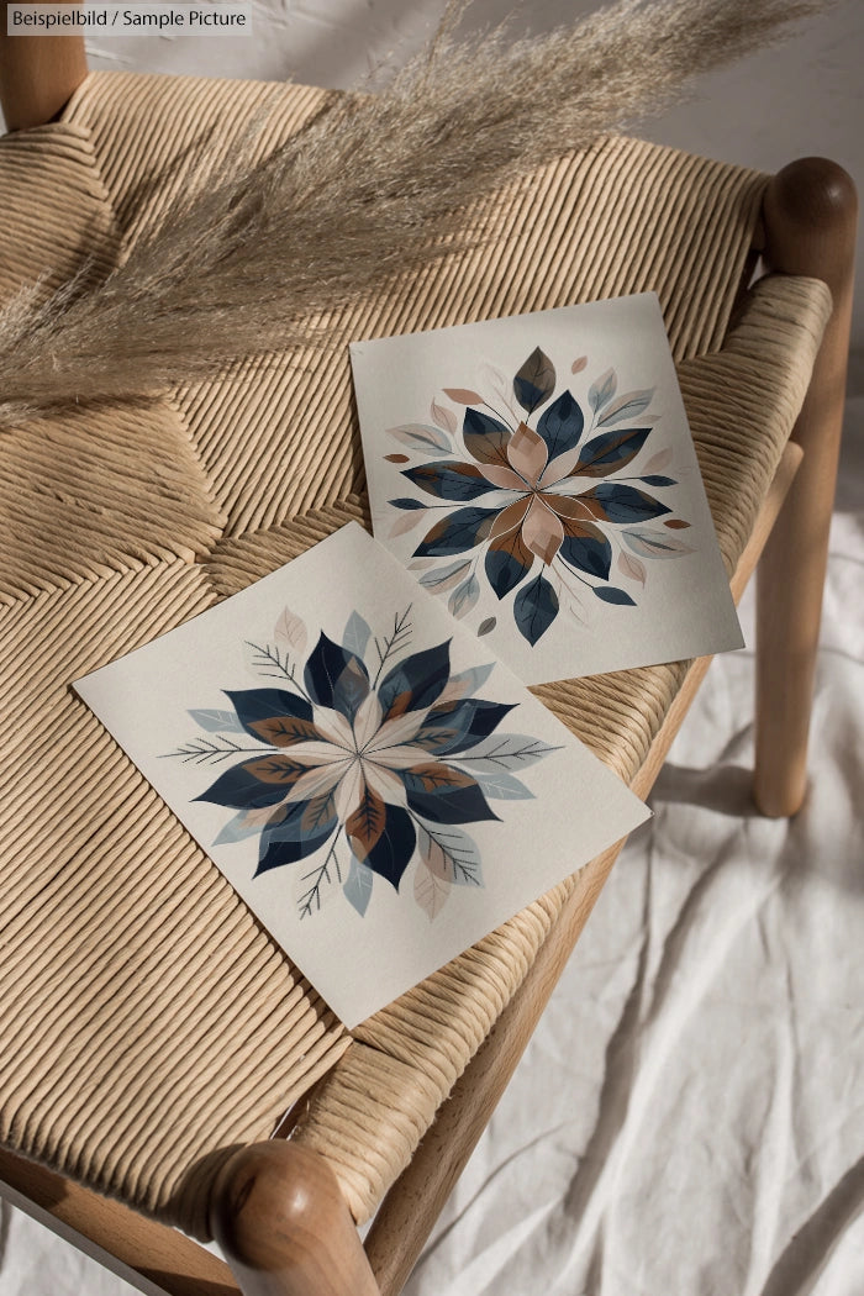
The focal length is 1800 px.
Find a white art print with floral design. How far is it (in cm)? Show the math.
Position in the image: (359, 769)
Opposite edges: (157, 641), (546, 889)
Apparent span = sqrt((546 - 157)^2 + (889 - 641)^2) = 461 px
Actual span: about 17.4 cm
Distance = focal length * actual span / apparent span = 1800 * 17.4 / 461 = 67.9 cm
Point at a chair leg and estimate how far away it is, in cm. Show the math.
Position in the image: (806, 511)
Opposite edges: (780, 811), (821, 158)
Apparent span = sqrt((821 - 780)^2 + (811 - 158)^2) = 654 px
Actual span: about 34.6 cm
Distance = focal length * actual span / apparent span = 1800 * 34.6 / 654 = 95.2 cm
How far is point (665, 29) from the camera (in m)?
0.75
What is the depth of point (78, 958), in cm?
65.3
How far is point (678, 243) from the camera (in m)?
0.78
